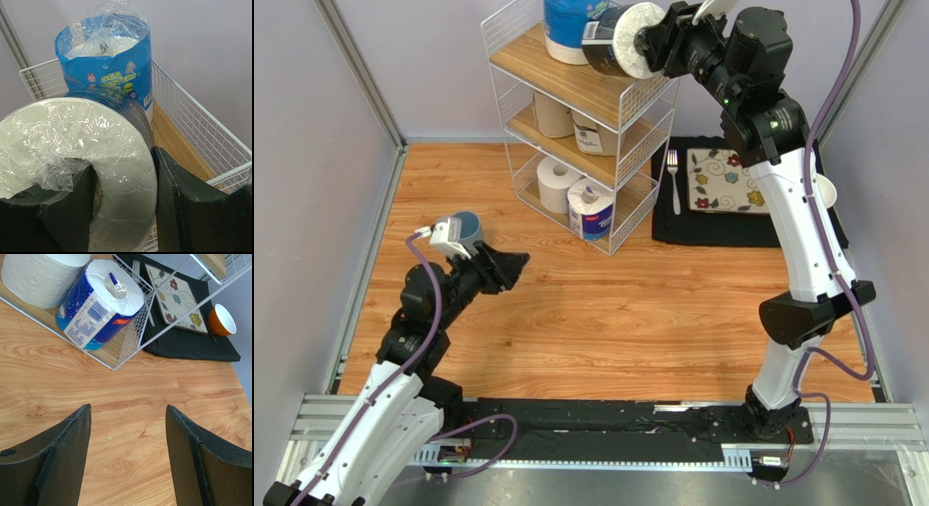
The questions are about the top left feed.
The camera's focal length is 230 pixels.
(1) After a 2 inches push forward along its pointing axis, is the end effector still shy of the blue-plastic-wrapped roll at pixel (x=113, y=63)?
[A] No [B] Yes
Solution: B
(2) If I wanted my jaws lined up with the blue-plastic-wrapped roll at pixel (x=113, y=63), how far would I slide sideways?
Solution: left 0.4 inches
